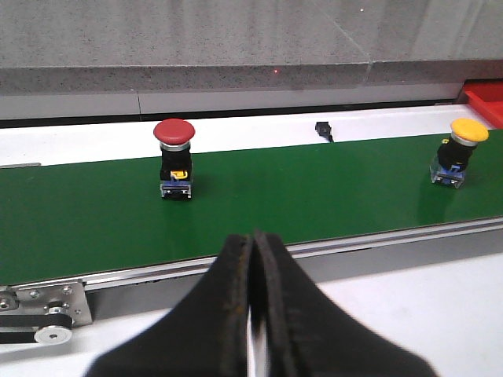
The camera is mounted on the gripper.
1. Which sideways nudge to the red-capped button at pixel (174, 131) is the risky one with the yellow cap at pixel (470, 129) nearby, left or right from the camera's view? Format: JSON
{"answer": "right"}
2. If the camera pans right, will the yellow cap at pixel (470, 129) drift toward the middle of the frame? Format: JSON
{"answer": "yes"}
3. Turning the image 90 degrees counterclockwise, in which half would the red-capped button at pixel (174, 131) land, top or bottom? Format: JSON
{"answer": "bottom"}
